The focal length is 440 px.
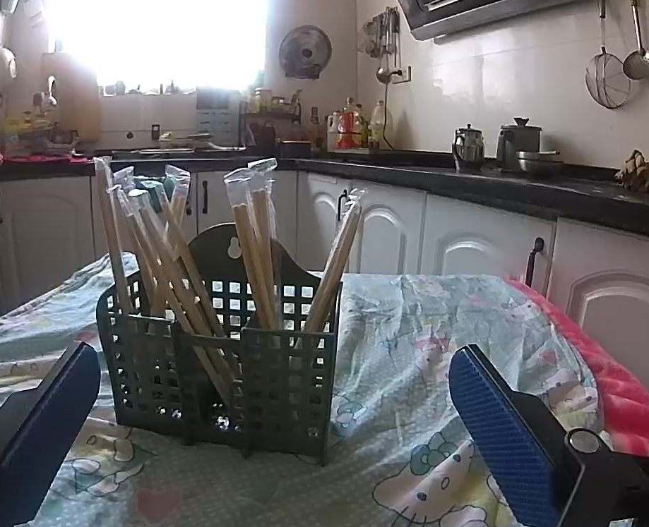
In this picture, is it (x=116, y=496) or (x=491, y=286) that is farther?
(x=491, y=286)

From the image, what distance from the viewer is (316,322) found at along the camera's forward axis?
32.7 cm

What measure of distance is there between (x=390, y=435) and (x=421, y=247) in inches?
30.40

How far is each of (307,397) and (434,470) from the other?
0.357ft

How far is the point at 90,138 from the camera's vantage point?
1783 mm

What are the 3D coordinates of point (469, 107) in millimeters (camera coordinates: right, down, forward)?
(580, -592, 1550)

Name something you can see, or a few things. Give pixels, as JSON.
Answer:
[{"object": "chopsticks", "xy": [179, 252]}]

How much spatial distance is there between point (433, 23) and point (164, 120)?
1347mm

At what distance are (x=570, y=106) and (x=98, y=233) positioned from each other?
1689 mm

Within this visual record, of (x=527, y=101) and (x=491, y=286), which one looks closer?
(x=491, y=286)

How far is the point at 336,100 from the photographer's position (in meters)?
2.244

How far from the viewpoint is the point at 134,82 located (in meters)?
1.890

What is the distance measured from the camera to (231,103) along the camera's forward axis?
6.751 feet

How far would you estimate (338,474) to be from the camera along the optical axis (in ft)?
0.930

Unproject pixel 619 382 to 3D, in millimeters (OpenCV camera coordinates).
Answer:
(320, 132, 376)

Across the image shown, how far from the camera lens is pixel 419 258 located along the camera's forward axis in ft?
3.518

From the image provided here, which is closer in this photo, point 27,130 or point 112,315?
point 112,315

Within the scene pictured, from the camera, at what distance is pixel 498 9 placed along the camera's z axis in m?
1.225
